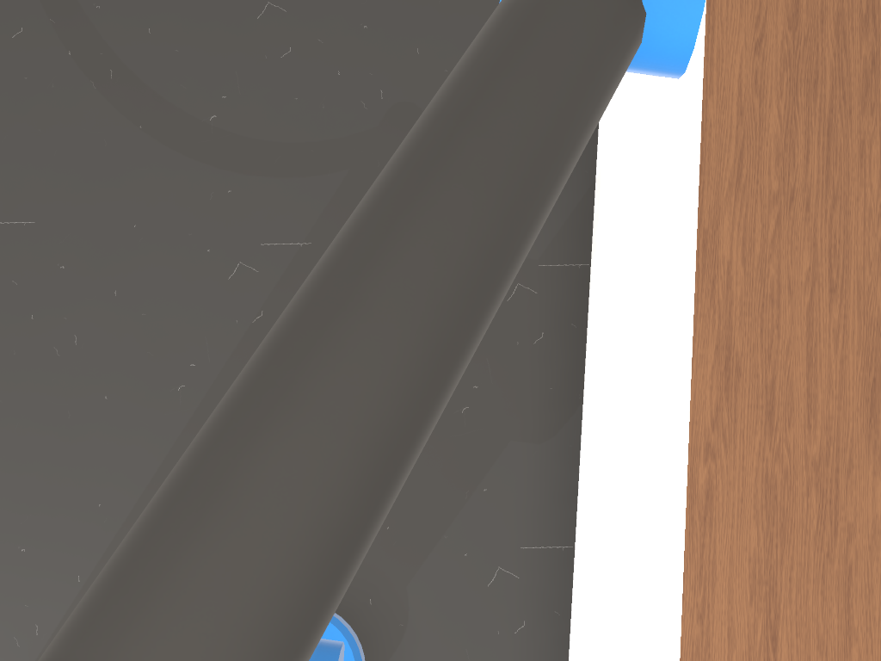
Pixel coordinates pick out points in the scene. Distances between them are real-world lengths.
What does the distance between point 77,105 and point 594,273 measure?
0.36 meters

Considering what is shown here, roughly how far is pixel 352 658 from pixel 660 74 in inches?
16.80

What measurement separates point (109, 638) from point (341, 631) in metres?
0.51

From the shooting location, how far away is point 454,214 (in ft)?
1.04

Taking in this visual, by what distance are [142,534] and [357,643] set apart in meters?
0.51

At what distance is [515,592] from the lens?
30.42 inches

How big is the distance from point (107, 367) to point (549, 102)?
51.3 centimetres

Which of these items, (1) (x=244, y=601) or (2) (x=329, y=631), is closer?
(1) (x=244, y=601)

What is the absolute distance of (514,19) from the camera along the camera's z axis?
37.8 centimetres

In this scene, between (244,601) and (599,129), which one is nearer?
(244,601)

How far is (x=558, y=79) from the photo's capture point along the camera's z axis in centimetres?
36.3

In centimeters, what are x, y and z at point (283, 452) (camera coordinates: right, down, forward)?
(-3.3, 2.6, 26.5)

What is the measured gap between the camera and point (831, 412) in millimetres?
1575

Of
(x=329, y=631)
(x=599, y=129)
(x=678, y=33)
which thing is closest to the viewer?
(x=678, y=33)

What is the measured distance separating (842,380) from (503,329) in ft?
3.00

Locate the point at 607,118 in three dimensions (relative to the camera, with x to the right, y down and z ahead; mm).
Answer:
(105, -133, 779)

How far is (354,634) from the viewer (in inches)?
29.70

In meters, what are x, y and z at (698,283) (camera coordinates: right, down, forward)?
(0.333, -0.061, 1.605)

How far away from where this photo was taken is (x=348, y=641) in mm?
733

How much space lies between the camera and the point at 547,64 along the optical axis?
0.36 m

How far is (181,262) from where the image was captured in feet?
2.66

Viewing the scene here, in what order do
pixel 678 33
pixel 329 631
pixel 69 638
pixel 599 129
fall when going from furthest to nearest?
1. pixel 599 129
2. pixel 329 631
3. pixel 678 33
4. pixel 69 638
